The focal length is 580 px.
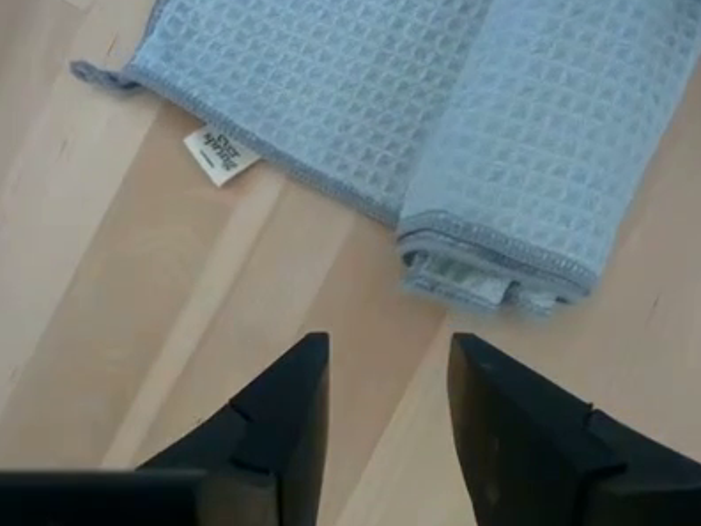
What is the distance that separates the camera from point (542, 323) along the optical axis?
22.0 cm

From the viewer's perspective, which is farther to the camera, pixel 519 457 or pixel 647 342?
pixel 647 342

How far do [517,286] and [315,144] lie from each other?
94 millimetres

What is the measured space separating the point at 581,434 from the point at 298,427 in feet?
0.109

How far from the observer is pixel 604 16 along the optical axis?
19.9 centimetres

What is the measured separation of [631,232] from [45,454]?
0.247 m

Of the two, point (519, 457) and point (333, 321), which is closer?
point (519, 457)

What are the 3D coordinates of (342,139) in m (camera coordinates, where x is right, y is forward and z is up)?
(-0.003, 0.224, 0.048)

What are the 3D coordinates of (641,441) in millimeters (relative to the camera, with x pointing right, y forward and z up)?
(34, 66, -21)

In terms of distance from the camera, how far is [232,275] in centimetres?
22.7

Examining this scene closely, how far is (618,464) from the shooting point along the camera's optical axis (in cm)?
6.1

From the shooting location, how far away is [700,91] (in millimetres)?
222

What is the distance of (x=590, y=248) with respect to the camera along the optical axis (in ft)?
0.644

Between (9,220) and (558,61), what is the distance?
0.726 feet

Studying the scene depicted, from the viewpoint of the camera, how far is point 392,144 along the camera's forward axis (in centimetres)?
22.3

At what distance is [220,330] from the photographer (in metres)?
0.226

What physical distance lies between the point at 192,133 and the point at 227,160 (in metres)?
0.018

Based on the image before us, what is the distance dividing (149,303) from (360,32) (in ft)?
0.448

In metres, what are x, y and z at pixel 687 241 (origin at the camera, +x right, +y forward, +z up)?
(0.128, 0.219, 0.008)

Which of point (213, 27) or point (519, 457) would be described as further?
point (213, 27)

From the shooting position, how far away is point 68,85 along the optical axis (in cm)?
23.4
